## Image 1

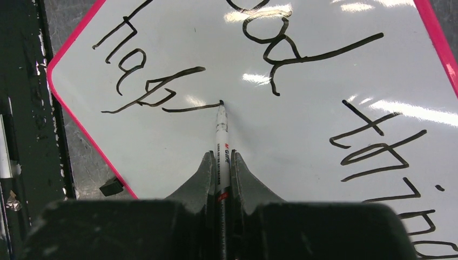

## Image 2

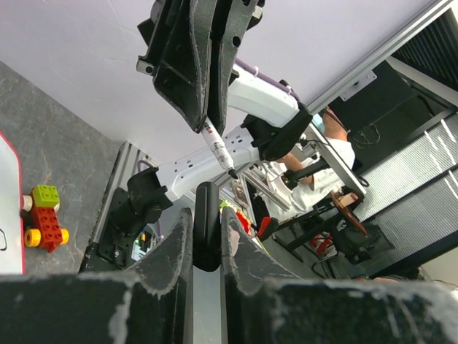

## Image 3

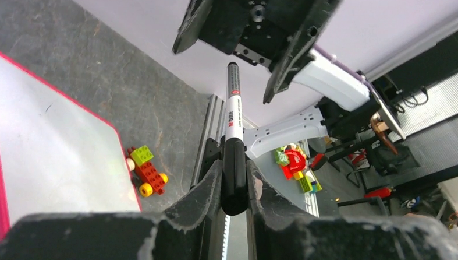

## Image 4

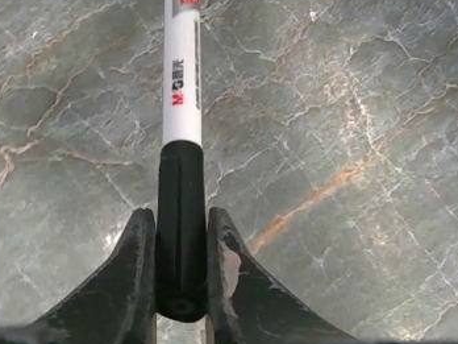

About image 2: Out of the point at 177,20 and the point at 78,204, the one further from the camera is the point at 78,204.
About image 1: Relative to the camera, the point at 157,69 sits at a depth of 0.195 m.
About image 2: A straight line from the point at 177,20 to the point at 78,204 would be 0.480 m long.
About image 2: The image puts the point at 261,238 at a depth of 1.147 m.
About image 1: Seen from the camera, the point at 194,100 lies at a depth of 0.195 m.
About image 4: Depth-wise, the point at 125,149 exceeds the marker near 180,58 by 0.059 m.
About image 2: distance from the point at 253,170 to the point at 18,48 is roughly 1.139 m
